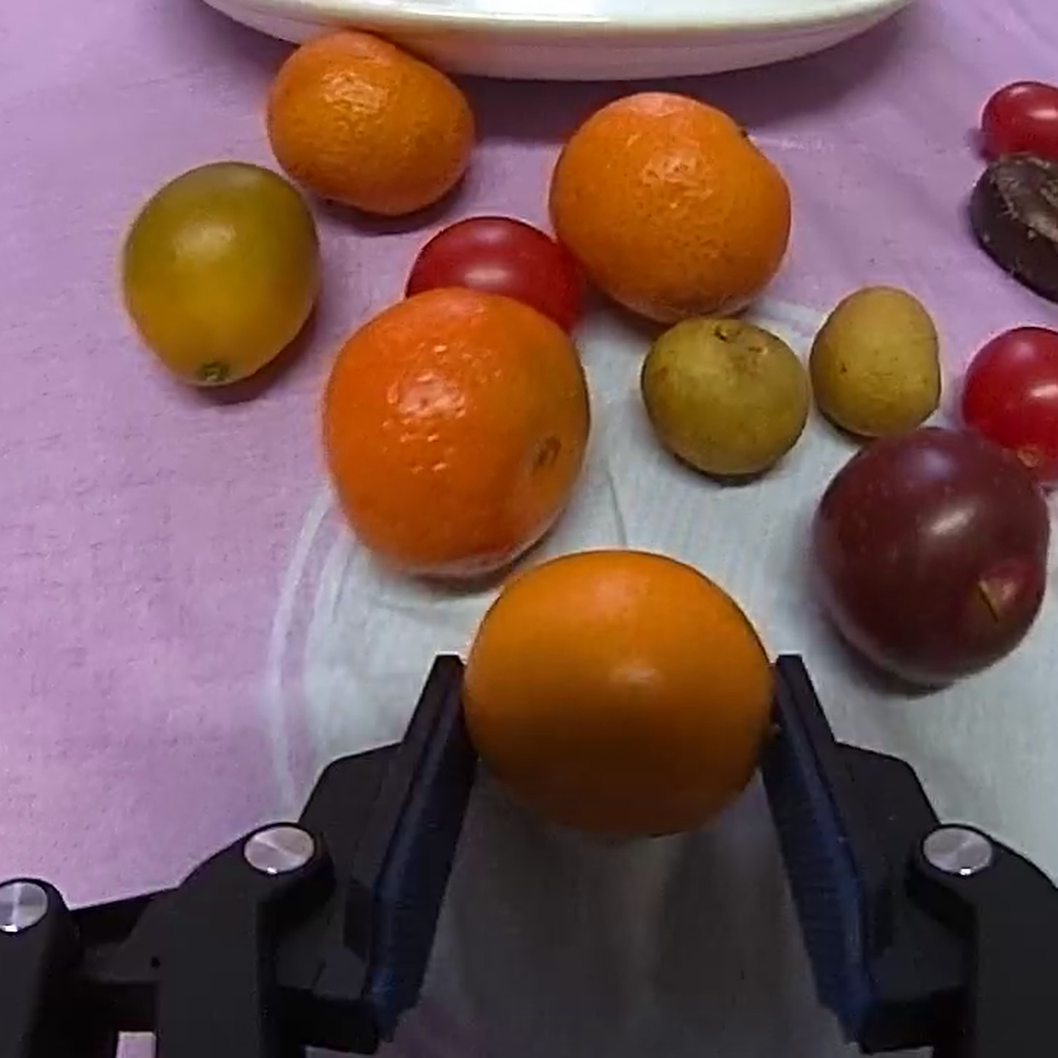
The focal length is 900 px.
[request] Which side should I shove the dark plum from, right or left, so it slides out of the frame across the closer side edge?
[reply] left
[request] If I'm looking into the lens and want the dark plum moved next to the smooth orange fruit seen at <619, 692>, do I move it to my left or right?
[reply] right
